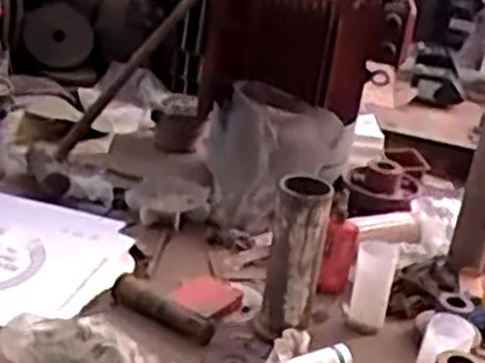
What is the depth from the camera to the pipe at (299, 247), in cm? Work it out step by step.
Edge pixels: (302, 175), (275, 337)
Physical size across the line of sight ~ 29.6 cm
Size in the image = sqrt((302 - 275)**2 + (337 - 175)**2) = 164 px
Focal length ~ 830 px
Distance from the camera = focal length * physical size / size in the image = 830 * 29.6 / 164 = 149.8 cm
